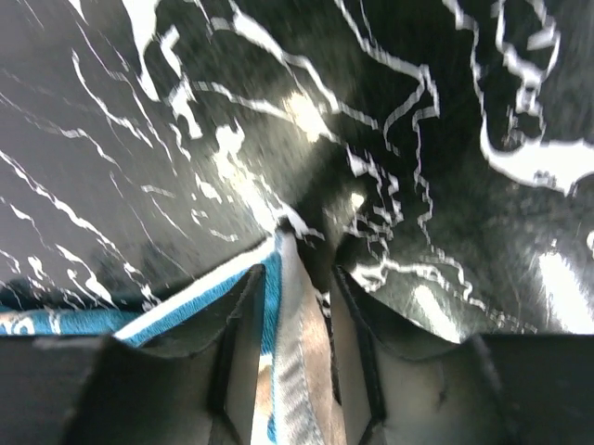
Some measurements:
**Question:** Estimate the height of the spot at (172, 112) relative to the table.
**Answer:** 0.0 cm.

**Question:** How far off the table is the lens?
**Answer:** 11.0 cm.

